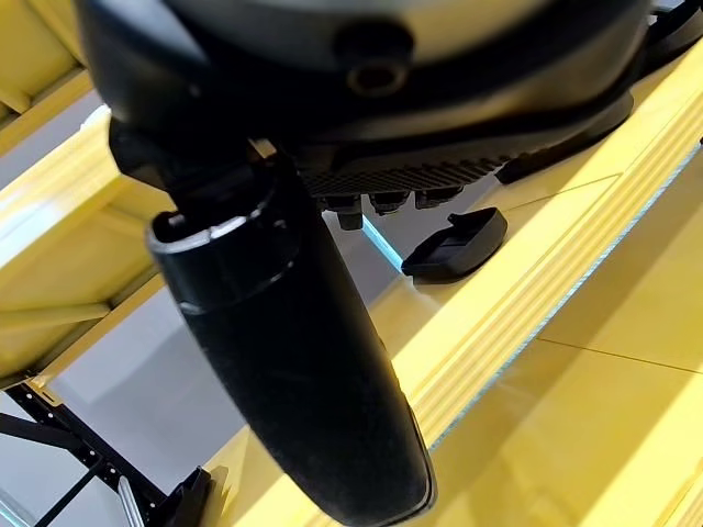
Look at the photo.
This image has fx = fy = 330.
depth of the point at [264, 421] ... 0.073 m
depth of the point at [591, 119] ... 0.058 m
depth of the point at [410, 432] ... 0.092 m
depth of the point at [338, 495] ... 0.085 m
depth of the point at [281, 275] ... 0.062 m
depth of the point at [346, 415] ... 0.074 m
